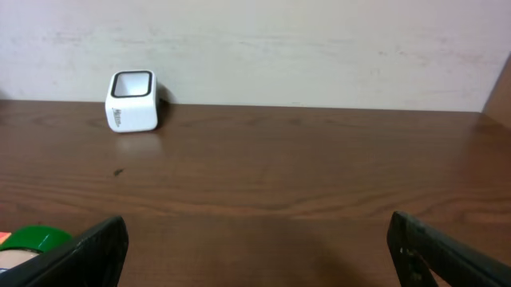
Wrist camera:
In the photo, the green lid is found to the left of the gripper.
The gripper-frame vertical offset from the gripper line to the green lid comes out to 8.7 cm down.
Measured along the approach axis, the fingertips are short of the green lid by 8.5 cm.
